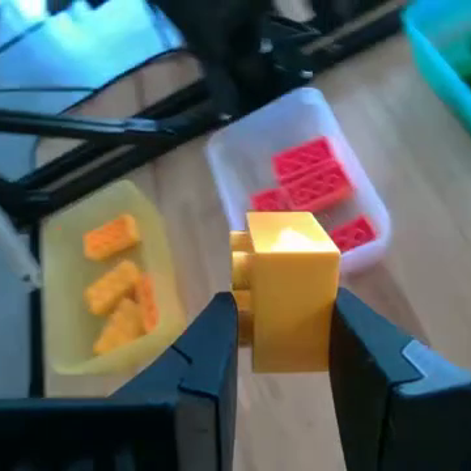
Input: Would a 2 in gap between the fingers be too small for the red block seen at column 321, row 189? Write 1 for yes and 0 for no.
Output: 0
Input: The red block seen at column 321, row 189 stays where it is. Does the orange block seen at column 117, row 283 need to move up or down in the image to get there?
Output: up
Input: Using the orange block seen at column 117, row 283 as the anchor, say whether the red block seen at column 321, row 189 is right or left of it in the image.
Output: right
